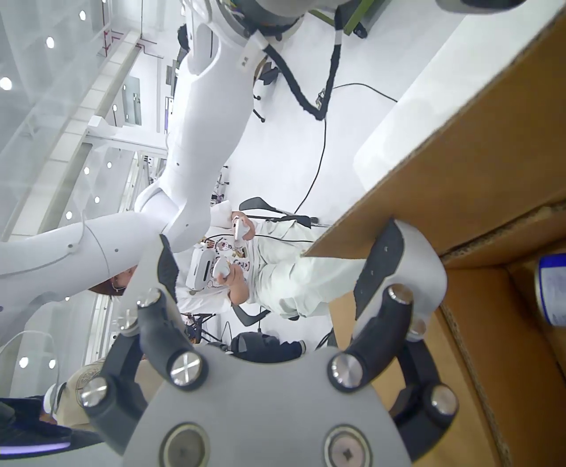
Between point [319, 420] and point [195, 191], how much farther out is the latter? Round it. 11 in
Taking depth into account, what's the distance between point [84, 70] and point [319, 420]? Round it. 286 in
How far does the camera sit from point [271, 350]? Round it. 62 in
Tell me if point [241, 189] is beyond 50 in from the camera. Yes
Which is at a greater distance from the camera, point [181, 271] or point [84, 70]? Point [84, 70]
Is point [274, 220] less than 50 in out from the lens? Yes
